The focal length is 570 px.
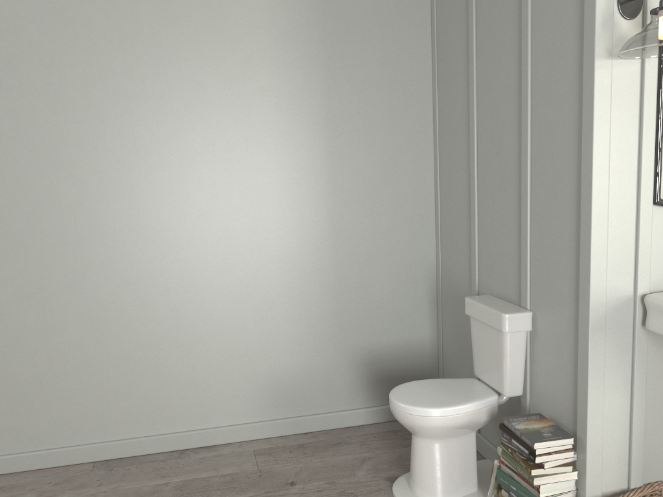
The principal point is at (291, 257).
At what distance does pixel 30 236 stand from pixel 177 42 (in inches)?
43.9

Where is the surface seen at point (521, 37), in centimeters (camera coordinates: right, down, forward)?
(84, -80, 208)

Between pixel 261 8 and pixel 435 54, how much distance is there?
2.86 ft

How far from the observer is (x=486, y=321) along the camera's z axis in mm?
2272

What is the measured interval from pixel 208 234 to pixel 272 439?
1104 millimetres

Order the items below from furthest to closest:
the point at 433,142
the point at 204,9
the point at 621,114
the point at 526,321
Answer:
1. the point at 433,142
2. the point at 204,9
3. the point at 526,321
4. the point at 621,114

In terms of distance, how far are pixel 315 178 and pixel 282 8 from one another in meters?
0.81

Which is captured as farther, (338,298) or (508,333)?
(338,298)

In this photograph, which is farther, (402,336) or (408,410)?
(402,336)

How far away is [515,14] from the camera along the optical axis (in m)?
2.13

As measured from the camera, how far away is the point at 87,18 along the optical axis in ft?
8.34

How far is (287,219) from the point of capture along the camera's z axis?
2826 millimetres

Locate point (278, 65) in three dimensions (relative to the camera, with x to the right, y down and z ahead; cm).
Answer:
(-6, -91, 272)

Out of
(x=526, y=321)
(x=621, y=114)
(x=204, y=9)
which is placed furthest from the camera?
(x=204, y=9)

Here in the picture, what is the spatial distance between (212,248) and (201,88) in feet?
2.48

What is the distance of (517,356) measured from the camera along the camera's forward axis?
2192mm

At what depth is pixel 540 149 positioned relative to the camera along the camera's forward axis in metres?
2.05

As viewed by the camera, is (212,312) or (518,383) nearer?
(518,383)

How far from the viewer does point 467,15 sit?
8.13 feet

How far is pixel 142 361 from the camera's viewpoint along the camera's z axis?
280 cm

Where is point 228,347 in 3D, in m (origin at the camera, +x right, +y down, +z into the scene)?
(-0.32, 0.45, 2.86)

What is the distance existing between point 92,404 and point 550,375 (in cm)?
206

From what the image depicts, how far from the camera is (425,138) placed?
2.89m
